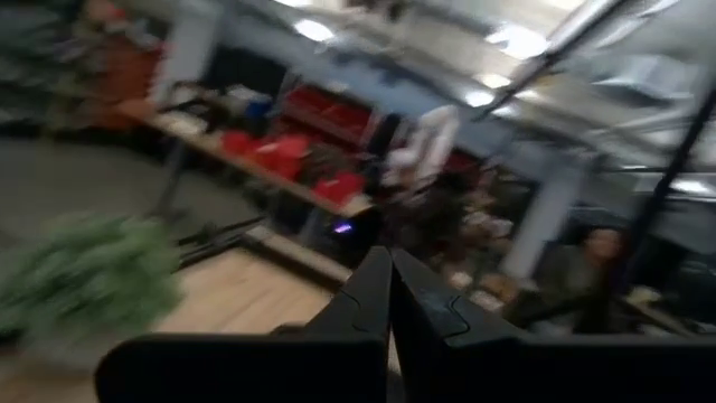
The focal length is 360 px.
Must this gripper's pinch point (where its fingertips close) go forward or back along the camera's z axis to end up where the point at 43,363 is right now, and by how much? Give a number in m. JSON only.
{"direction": "forward", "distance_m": 0.222}

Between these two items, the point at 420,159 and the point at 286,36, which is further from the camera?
the point at 286,36

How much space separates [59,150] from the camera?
3462 millimetres

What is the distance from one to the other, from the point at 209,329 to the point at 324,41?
14.471ft

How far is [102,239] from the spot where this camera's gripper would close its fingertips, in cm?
33.4

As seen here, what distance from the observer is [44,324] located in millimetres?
300

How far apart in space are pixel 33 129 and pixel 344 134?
2950 mm

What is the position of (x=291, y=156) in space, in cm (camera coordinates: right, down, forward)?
(-44.8, -31.7, 235.0)

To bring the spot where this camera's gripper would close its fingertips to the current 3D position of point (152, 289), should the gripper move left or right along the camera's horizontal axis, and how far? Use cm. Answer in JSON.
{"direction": "left", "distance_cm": 21.1}

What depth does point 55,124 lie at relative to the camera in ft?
11.50

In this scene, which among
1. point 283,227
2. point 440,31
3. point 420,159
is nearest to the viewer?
point 420,159

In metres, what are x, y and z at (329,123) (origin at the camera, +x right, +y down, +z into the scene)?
(-0.344, -0.899, 4.007)

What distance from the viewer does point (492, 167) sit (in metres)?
4.68

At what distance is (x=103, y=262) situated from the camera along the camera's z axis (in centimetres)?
31.6

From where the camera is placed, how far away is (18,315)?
29.7 cm

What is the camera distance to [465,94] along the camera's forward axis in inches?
165.73

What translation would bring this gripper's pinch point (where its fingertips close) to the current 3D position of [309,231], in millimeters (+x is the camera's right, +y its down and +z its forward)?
(-405, 181, 2689)

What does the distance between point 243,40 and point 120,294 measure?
4.78 m

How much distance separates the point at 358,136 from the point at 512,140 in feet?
6.78

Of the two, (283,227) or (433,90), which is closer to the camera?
(283,227)

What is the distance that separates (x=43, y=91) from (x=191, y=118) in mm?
1669

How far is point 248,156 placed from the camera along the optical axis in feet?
7.96

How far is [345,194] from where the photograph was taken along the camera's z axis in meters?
2.37

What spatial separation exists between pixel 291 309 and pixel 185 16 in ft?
16.50

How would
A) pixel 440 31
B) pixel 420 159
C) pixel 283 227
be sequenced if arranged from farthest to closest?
pixel 440 31 > pixel 283 227 > pixel 420 159

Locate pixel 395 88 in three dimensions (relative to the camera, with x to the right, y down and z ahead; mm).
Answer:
(416, -1385, 4320)

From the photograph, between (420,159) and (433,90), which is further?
(433,90)
